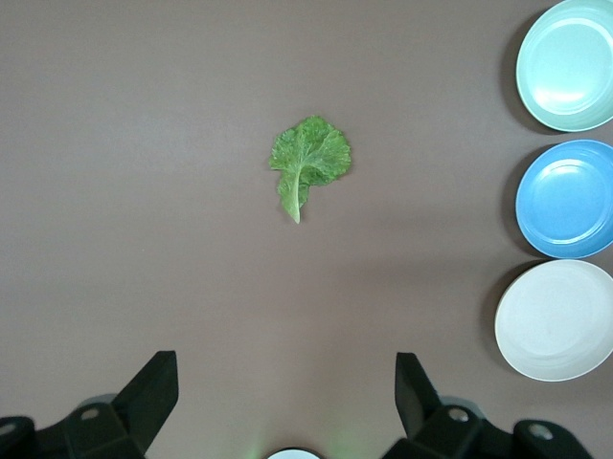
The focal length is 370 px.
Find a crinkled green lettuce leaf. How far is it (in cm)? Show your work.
Position in the image: (311, 152)
Edge pixels: (277, 190), (335, 128)
Size in pixels = sqrt((335 - 277)**2 + (190 - 128)**2) = 85 px
Real size ~ 13.9 cm
Distance = focal length * real size / size in pixels = 370 * 13.9 / 85 = 60.5 cm
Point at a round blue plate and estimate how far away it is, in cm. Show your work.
Position in the image: (565, 193)
Edge pixels: (564, 142), (564, 257)
Size in pixels = 257 - 142 = 115 px
Real size ~ 19.4 cm
Distance = focal length * real size / size in pixels = 370 * 19.4 / 115 = 62.4 cm
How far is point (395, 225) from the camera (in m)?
0.636
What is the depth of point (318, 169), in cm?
60.6
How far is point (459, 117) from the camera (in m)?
0.607
